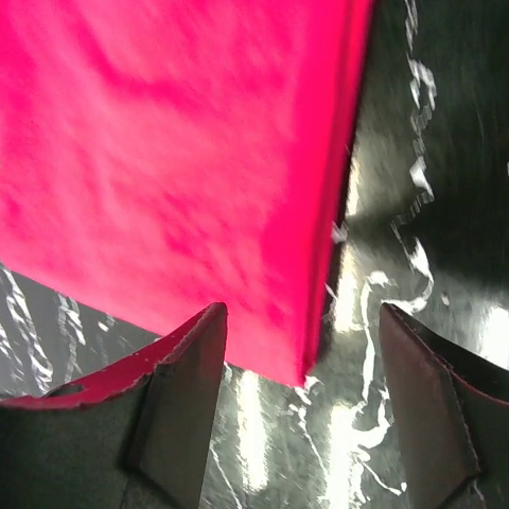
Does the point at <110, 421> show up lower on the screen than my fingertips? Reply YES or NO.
YES
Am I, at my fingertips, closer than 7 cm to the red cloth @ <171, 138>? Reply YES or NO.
NO
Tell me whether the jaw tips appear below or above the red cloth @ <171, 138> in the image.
below
